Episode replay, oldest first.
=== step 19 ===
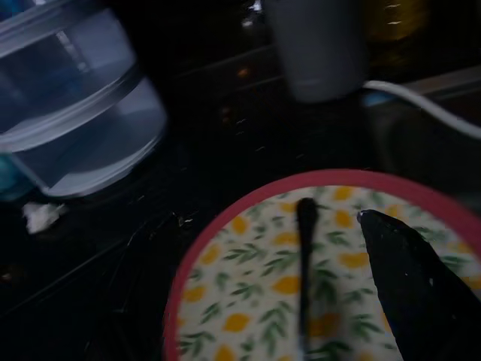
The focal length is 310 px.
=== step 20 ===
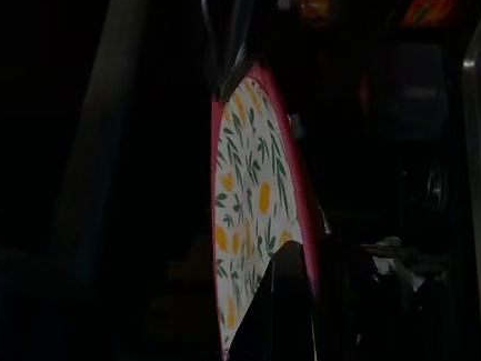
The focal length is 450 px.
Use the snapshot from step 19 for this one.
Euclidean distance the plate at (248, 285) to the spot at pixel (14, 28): 13.6 inches
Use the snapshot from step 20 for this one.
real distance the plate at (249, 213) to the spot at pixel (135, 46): 29.0 inches
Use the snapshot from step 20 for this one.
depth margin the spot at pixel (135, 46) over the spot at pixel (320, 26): 8.3 inches
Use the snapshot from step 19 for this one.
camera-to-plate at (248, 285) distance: 8.8 inches
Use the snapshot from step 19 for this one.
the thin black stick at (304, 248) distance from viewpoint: 9.1 inches
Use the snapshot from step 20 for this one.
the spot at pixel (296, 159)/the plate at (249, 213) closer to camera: the spot at pixel (296, 159)
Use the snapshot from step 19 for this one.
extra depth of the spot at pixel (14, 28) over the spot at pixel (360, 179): 2.1 inches
